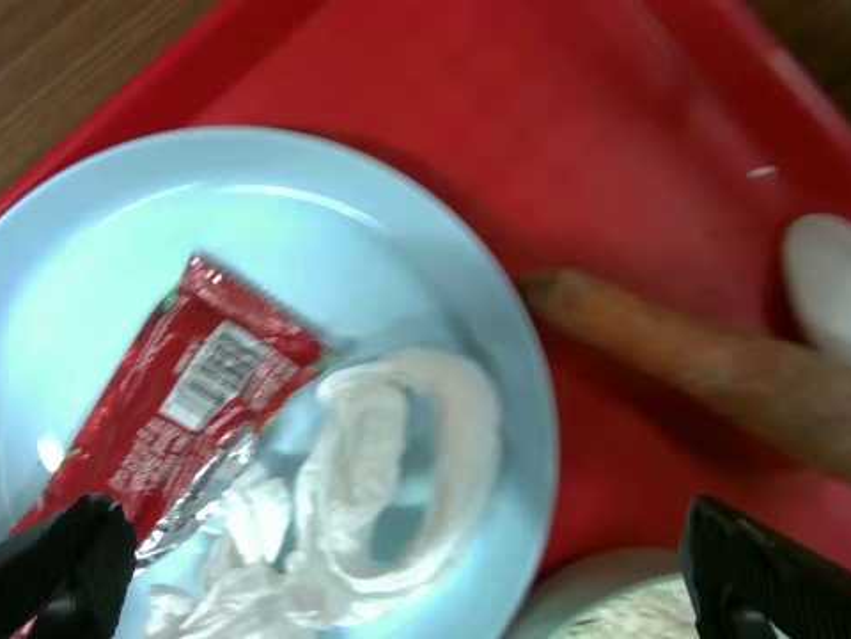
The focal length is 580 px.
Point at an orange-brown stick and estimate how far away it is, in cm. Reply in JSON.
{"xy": [743, 371], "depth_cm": 16.0}
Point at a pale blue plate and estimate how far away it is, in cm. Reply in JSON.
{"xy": [105, 231], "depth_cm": 17.8}
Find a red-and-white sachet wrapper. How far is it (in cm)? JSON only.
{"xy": [194, 400], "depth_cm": 17.0}
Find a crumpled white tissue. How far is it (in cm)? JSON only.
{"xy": [369, 464], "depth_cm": 18.0}
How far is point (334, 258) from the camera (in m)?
0.178
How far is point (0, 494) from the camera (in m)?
0.174
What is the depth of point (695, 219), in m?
0.187
